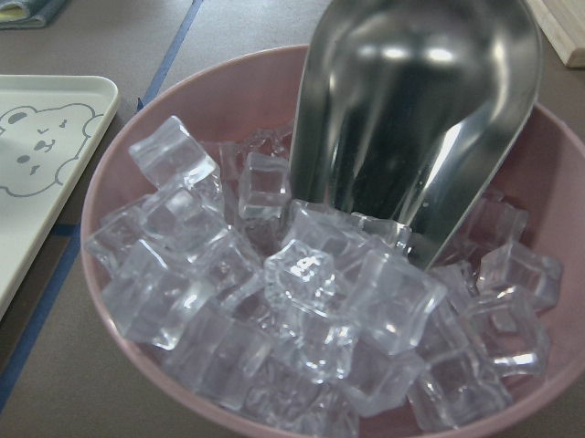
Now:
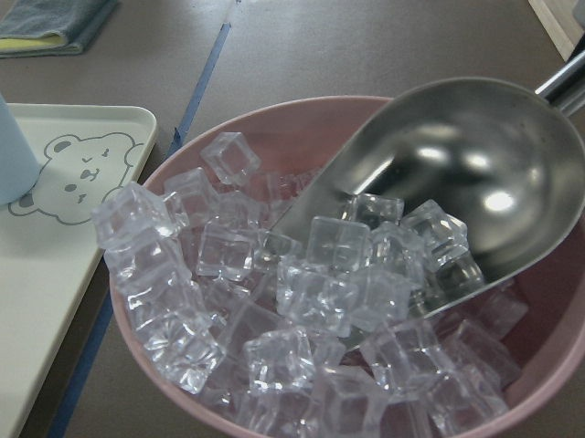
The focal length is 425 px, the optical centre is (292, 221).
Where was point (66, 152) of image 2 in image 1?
[21, 124]
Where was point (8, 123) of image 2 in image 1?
out of view
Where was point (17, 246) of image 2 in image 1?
out of view
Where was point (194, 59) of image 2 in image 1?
[162, 32]
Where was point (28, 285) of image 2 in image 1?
out of view
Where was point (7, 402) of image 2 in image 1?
out of view
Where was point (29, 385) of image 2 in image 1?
out of view
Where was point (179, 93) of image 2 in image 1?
[145, 65]
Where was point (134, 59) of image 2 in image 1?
[100, 32]
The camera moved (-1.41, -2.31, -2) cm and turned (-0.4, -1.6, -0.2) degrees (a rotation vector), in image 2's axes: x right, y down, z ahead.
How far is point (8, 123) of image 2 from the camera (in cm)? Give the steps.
Match in image 1: out of view, so can't triangulate
Estimated depth ≈ 31.5 cm
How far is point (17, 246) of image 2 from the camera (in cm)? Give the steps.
Match in image 1: out of view, so can't triangulate
Estimated depth ≈ 31.7 cm
